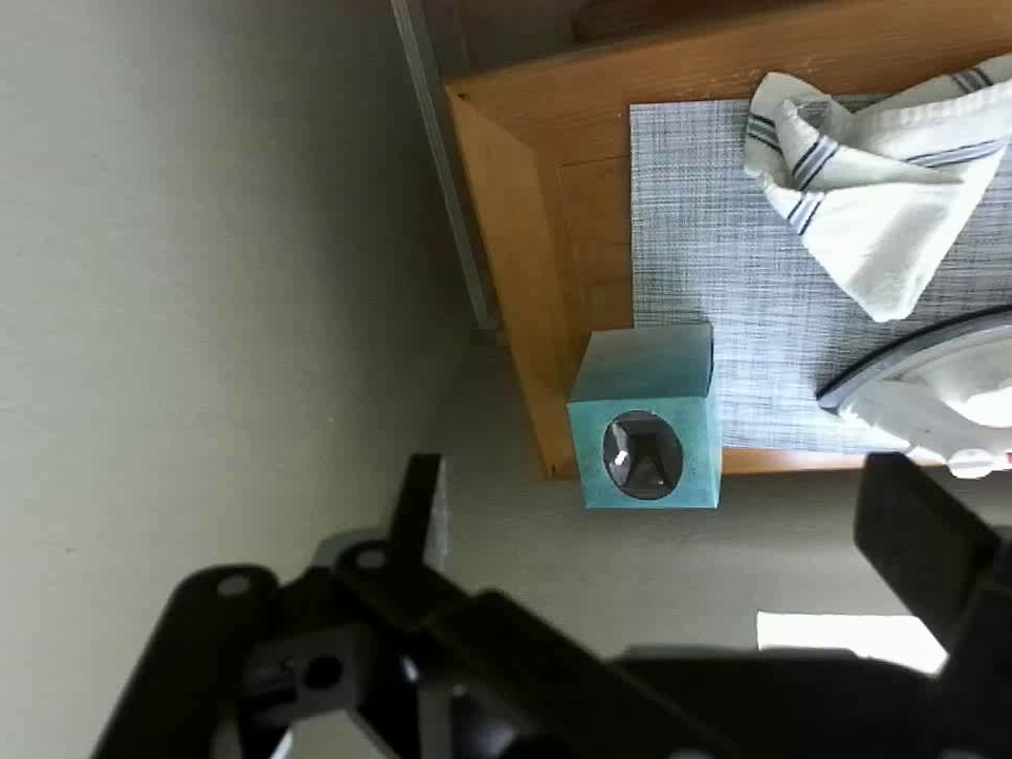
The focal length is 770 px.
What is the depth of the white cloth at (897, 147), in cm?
55.3
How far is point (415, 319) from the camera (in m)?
1.194
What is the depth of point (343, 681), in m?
0.116
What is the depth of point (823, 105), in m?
0.567
